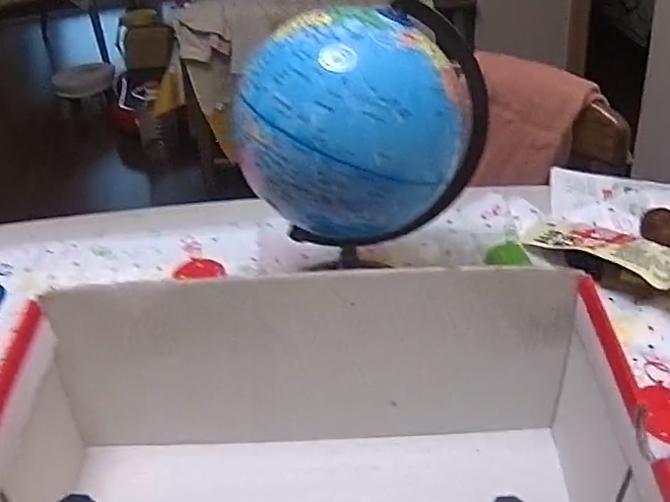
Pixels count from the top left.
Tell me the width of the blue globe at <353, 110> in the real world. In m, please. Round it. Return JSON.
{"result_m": 0.13}

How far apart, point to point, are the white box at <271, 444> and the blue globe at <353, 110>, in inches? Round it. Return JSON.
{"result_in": 7}

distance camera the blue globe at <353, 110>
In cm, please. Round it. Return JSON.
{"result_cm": 36}

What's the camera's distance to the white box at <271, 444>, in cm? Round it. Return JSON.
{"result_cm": 41}

